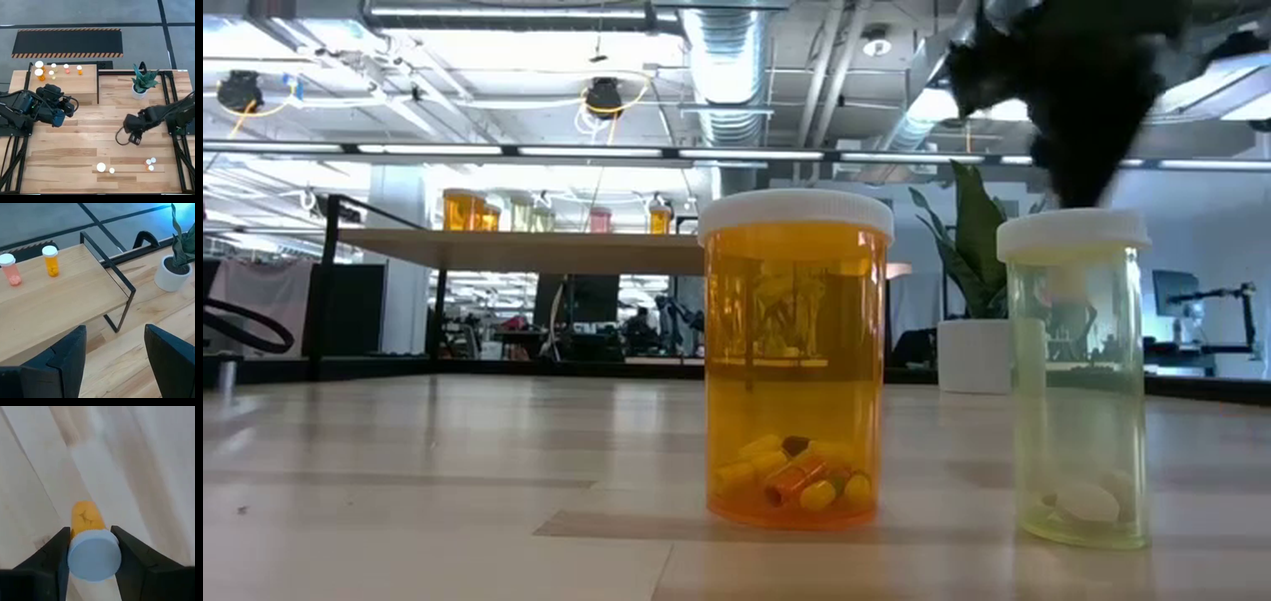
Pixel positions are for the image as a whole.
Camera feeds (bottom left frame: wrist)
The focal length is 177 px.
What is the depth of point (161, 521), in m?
0.21
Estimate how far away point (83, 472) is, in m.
0.20
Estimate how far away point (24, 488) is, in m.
0.20
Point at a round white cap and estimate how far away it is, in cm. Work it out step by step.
Pixel: (90, 548)
Endpoints: (68, 555), (120, 555)
Span in pixels = 120 − 68 = 52 px
Real span ≈ 2.5 cm
Distance from the camera = focal length × real span / span in pixels = 177 × 2.5 / 52 = 8.5 cm
